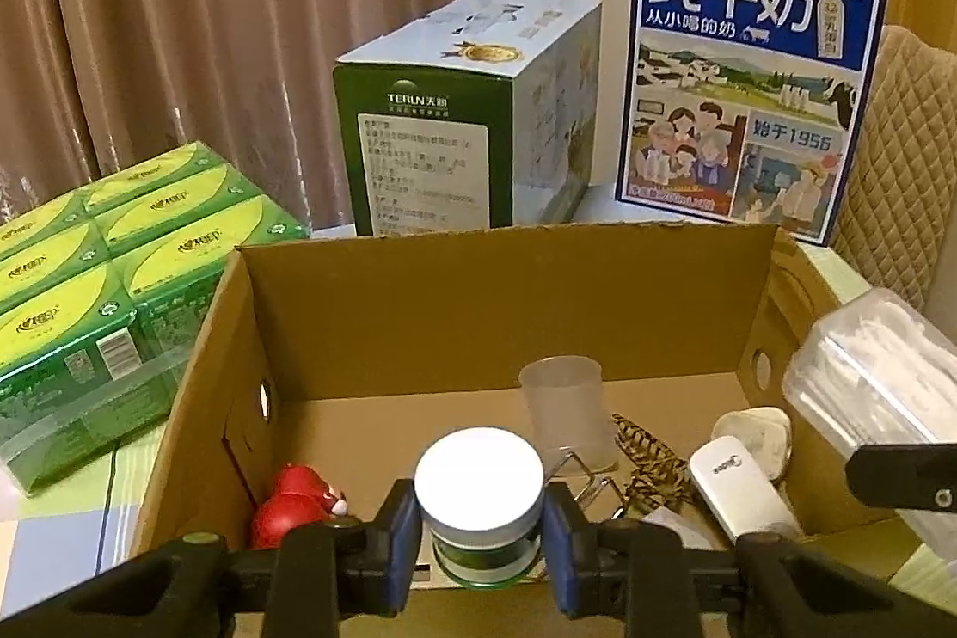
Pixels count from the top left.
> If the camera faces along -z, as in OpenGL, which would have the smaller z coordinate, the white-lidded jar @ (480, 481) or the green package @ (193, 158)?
the green package
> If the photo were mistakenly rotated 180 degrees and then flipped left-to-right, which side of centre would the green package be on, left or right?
left
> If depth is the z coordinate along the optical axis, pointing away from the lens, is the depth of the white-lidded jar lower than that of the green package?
yes
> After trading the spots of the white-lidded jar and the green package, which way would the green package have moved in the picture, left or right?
right
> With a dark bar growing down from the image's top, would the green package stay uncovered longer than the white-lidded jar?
no
